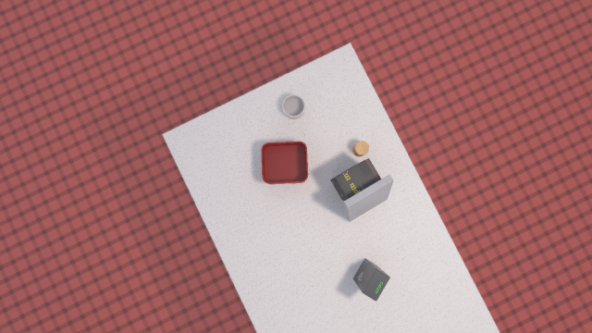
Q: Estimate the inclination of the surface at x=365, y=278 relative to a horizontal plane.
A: About 89 degrees
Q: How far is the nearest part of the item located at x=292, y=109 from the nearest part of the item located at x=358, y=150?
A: About 14.6 cm
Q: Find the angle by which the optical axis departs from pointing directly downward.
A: About 4 degrees
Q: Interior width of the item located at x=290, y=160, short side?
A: About 9.0 cm
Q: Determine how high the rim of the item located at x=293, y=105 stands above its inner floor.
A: About 2.9 cm
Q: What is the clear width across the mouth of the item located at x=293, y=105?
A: About 4.9 cm
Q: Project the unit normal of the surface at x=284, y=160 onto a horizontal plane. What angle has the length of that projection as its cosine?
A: About 90 degrees
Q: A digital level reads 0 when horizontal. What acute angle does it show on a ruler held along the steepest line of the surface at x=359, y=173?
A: About 0 degrees
